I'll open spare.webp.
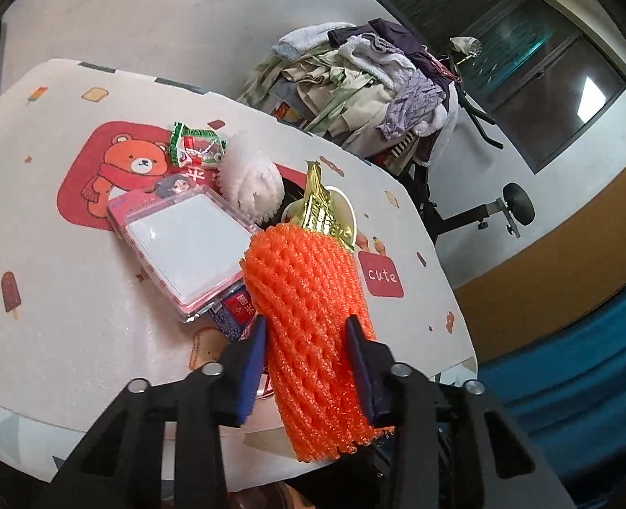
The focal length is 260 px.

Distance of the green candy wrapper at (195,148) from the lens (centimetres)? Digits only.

27.7

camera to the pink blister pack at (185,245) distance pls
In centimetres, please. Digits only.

18.8

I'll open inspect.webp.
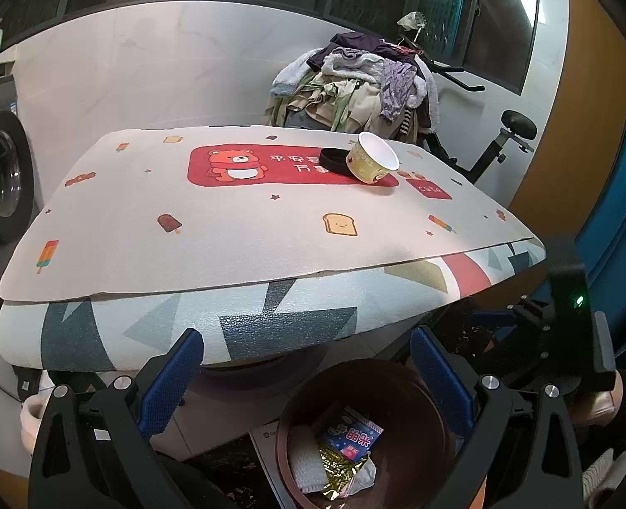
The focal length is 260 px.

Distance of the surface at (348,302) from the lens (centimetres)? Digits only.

23.0

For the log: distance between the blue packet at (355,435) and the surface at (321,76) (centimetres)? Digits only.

119.0

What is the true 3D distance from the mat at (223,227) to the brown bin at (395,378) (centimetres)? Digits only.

33.0

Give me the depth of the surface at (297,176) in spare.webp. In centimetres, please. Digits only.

40.3

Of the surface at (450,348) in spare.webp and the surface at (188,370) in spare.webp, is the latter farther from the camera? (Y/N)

N

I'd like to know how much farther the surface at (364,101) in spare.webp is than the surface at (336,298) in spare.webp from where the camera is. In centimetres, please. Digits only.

57.2

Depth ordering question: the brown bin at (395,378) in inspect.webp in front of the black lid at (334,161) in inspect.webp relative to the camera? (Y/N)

Y

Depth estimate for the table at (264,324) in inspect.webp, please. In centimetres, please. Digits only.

19.6

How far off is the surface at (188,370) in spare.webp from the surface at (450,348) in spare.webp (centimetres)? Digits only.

45.4

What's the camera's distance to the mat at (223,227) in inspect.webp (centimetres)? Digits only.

26.5

